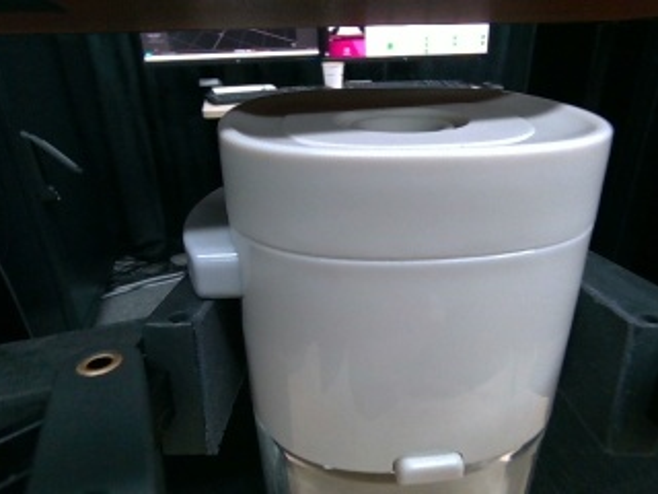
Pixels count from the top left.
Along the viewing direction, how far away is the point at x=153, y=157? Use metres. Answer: 1.924 m
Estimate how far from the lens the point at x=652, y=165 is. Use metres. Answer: 1.154 m
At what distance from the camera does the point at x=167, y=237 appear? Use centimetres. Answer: 208.1 cm
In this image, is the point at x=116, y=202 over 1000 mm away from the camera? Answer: yes
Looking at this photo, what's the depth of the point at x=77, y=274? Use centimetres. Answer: 150.8 cm
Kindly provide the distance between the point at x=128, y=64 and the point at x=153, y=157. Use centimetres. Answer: 36.9 cm
